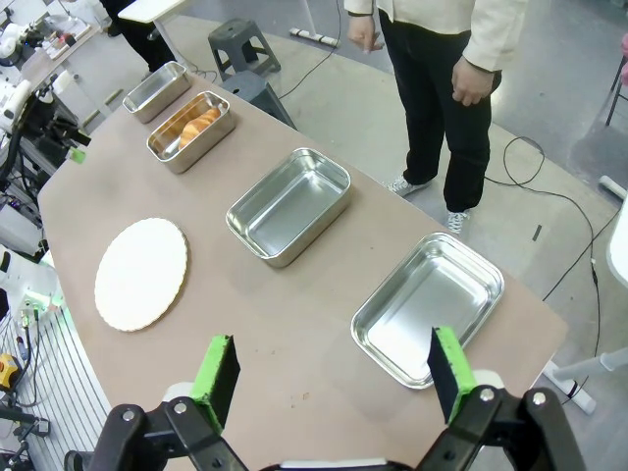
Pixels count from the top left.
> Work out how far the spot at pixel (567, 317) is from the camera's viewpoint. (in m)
roughly 1.128 meters
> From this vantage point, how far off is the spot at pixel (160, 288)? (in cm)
roughly 56.2 centimeters
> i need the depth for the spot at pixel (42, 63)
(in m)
roughly 1.215 meters
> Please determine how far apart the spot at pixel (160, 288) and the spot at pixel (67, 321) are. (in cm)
roughly 46.8 centimeters
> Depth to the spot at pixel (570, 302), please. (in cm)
roughly 114.8 centimeters
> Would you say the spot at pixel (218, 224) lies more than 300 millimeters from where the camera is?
yes
